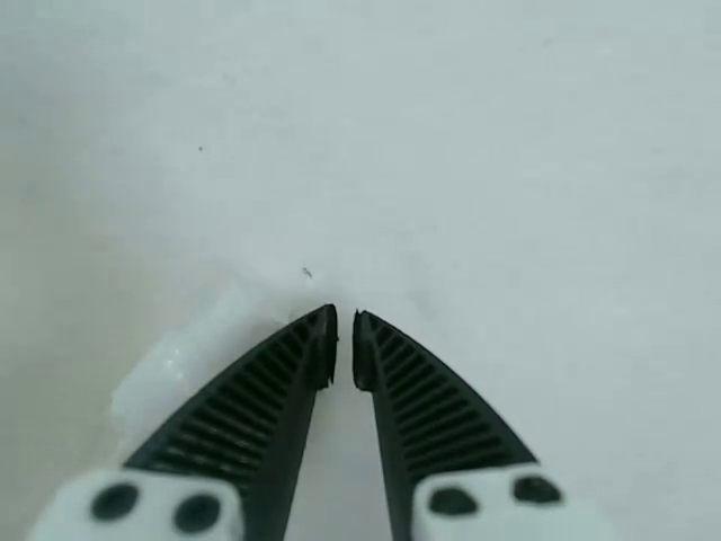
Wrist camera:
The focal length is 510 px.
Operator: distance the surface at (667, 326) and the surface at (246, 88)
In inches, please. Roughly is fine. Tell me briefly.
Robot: 5 in or so.
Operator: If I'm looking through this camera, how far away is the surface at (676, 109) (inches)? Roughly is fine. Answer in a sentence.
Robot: The surface at (676, 109) sits about 5 in away.
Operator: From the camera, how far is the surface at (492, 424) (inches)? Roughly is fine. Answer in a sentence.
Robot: Its depth is about 4 in.
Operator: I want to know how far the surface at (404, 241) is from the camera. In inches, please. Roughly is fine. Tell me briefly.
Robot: About 5 in.
